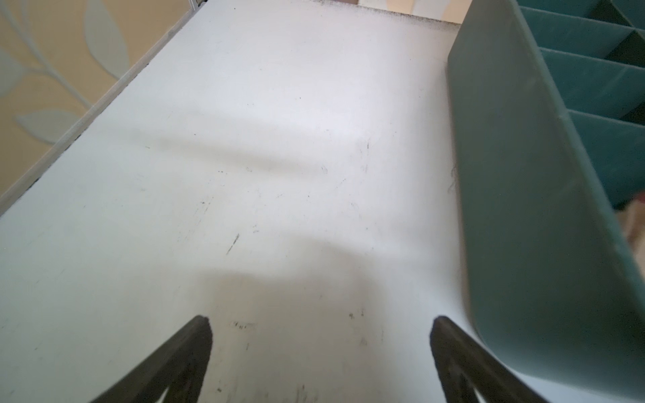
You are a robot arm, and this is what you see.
please estimate depth for pixel <389, 41>
Answer:
About 27.8 centimeters.
Estimate the real-world distance between pixel <227, 228> and the green tray at pixel <516, 209>.
Answer:
About 16.3 centimeters.
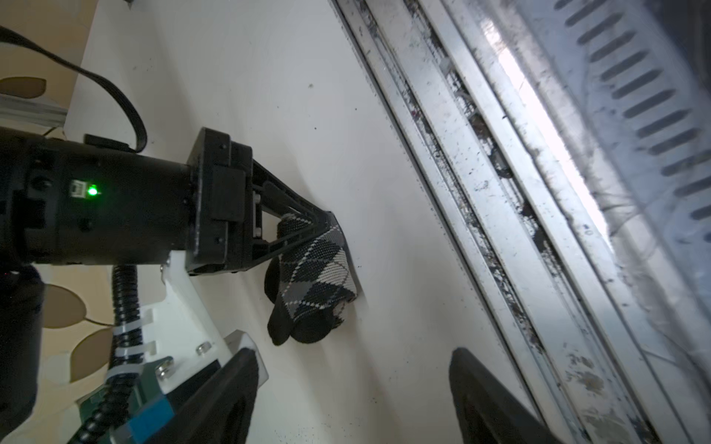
please estimate depth for the black-grey-white argyle sock at pixel <314, 277>
Answer:
About 18.2 centimeters.
Estimate the real-world distance between pixel <498, 67> and the black-grey-white argyle sock at pixel <314, 277>.
Answer:
About 17.6 centimeters.
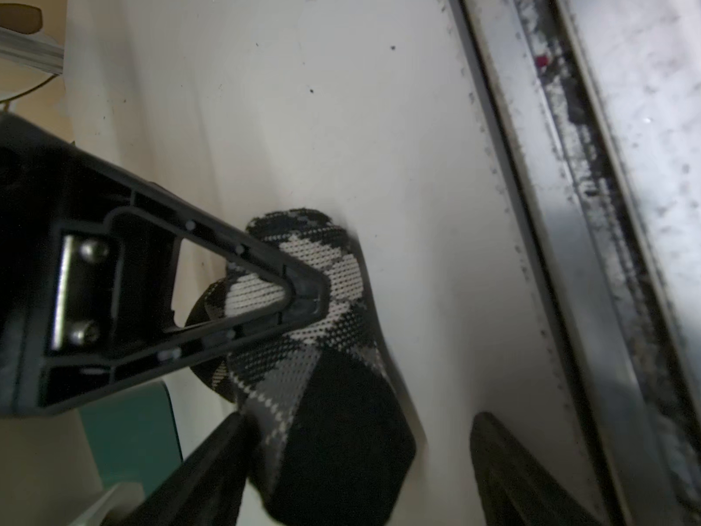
please estimate depth for the metal rail at pixel <580, 273>
Answer:
About 7.2 centimeters.
Estimate the real-world distance between the black-grey-white argyle sock at pixel <306, 346> and the metal rail at pixel <580, 273>.
Answer:
About 8.0 centimeters.
